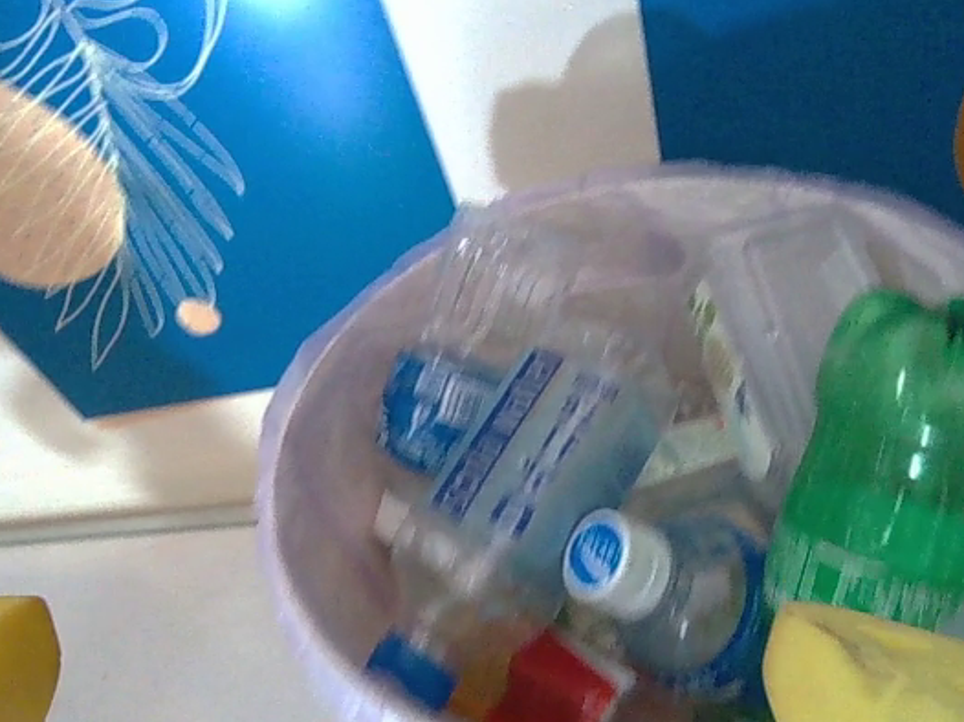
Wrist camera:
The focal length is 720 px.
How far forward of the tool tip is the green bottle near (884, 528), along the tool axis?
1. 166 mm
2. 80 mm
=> 2
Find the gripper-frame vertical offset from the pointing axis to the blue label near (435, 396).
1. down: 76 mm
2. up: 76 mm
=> 1
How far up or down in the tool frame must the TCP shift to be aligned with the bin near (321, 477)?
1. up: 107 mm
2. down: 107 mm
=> 2
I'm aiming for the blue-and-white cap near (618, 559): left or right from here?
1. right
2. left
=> 1
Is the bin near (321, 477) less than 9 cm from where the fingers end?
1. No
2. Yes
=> 1
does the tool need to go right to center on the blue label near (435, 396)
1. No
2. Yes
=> 2
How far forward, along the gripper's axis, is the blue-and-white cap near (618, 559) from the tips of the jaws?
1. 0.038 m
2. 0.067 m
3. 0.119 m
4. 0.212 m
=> 3
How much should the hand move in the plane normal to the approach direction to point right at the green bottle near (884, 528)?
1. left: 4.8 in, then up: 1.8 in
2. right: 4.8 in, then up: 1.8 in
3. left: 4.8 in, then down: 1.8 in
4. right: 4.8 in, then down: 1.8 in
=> 4
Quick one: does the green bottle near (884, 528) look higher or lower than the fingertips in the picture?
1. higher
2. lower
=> 1
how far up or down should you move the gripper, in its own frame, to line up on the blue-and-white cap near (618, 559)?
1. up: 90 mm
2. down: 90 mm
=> 2
